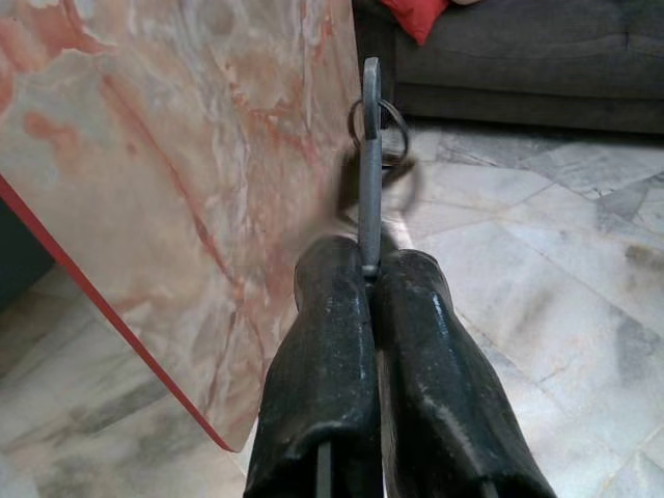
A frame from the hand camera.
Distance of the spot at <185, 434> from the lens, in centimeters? 88.3cm
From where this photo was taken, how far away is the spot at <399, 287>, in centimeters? 7.8cm
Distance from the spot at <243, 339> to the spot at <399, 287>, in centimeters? 55.6cm
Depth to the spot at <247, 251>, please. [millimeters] 589mm
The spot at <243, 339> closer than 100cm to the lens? yes
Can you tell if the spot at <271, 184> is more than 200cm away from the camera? no
